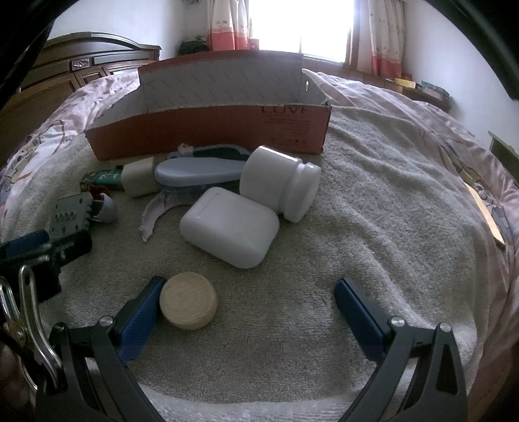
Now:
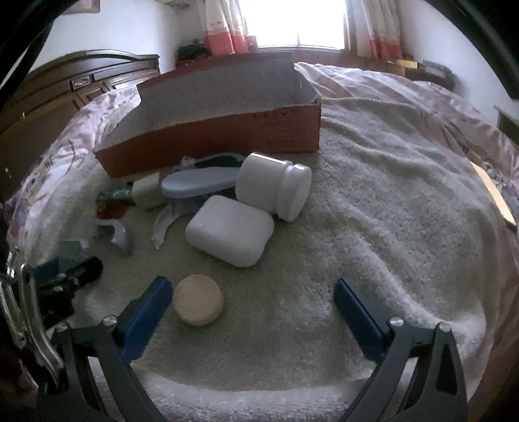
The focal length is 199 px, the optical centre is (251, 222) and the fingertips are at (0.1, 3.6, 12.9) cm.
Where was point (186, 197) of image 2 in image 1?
[183, 186]
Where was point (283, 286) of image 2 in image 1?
[287, 291]
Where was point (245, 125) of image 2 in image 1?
[251, 119]
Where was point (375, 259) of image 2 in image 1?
[378, 267]
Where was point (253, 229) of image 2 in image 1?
[257, 227]
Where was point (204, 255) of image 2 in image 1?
[201, 253]
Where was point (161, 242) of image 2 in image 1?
[149, 234]
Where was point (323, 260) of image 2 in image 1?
[328, 265]
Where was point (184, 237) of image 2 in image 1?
[178, 230]
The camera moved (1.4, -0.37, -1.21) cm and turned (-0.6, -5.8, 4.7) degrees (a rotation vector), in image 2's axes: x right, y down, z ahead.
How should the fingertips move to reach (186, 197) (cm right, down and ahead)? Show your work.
Match in image 1: (183, 186)
Lens distortion: small
With the camera's turn undone = (183, 186) rotated by (0.6, 5.8, -4.7) degrees = (202, 190)
Disparity in x = 202 - 186 = 16 px
Pixels from centre = 202 - 251 = -49 px
Depth = (focal length * move right - pixels from centre * move ahead) / disparity = (199 * 1.4 - (-49) * (-1.21)) / 16 = (278.6 - 59.29) / 16 = 219.31 / 16 = 13.7 cm
Right of the camera ≈ -4.7 cm
Down from the camera ≈ -1.8 cm
Offset = (right, down, depth) - fingertips = (-4.7, -1.8, 13.7) - (0.1, 3.6, 12.9) = (-4.8, -5.4, 0.8) cm
Would closing now pinch that exact spot? no
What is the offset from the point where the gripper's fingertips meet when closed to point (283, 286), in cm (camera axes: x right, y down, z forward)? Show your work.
Match in image 1: (287, 291)
Lens distortion: small
With the camera's turn undone = (287, 291) rotated by (0.6, 5.8, -4.7) degrees = (314, 286)
Disparity in x = 314 - 283 = 31 px
Pixels from centre = 314 - 251 = 63 px
Depth = (focal length * move right - pixels from centre * move ahead) / disparity = (199 * 1.4 - 63 * (-1.21)) / 31 = (278.6 - (-76.23)) / 31 = 354.83 / 31 = 11.4 cm
Right of the camera ≈ 2.0 cm
Down from the camera ≈ 3.9 cm
Offset = (right, down, depth) - fingertips = (2.0, 3.9, 11.4) - (0.1, 3.6, 12.9) = (1.9, 0.3, -1.5) cm
Would closing now pinch that exact spot? yes
